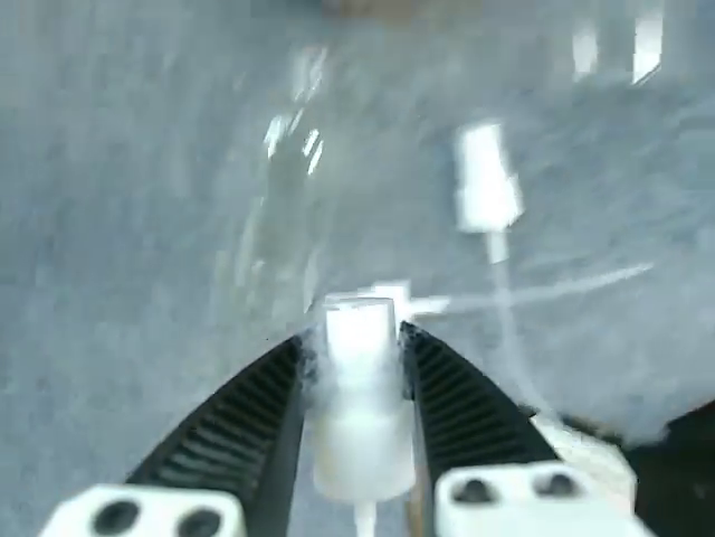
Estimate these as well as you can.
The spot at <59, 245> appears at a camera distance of 0.240 meters.
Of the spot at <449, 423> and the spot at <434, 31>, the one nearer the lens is the spot at <449, 423>.
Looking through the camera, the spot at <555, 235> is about 0.222 meters away.
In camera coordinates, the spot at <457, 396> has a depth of 0.103 meters.
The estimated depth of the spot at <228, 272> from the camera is 0.239 meters.
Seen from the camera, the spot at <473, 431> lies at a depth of 0.093 meters.
